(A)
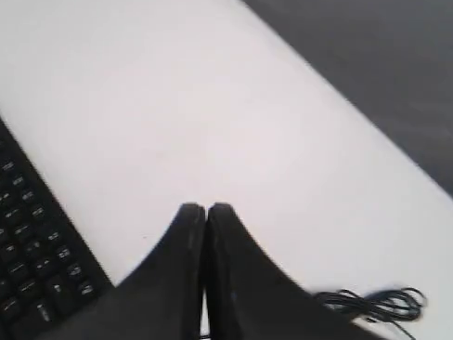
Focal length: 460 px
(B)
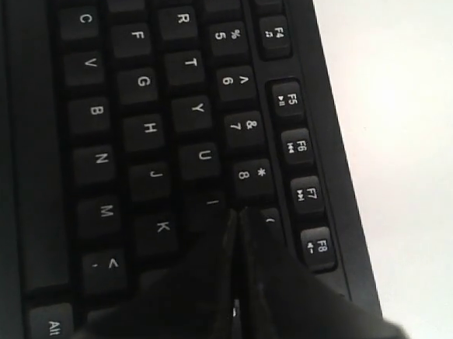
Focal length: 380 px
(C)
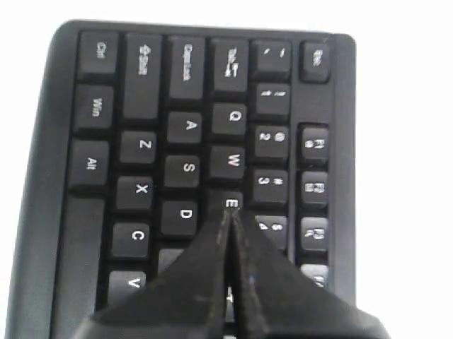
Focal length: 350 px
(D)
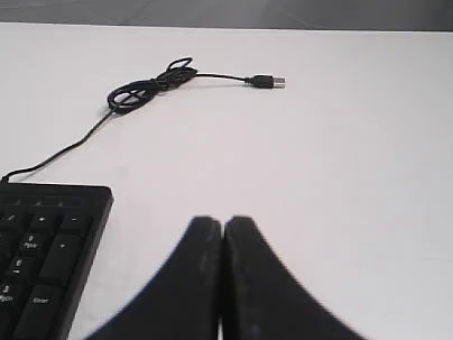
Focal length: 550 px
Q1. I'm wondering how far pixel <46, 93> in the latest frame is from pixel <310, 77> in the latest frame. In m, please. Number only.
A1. 0.251

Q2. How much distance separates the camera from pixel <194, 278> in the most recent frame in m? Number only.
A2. 0.090

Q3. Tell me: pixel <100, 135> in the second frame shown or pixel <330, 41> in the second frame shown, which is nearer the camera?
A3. pixel <100, 135> in the second frame shown

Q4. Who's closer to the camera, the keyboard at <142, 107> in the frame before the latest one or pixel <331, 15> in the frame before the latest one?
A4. keyboard at <142, 107> in the frame before the latest one

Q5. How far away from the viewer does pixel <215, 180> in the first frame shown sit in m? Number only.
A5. 0.484

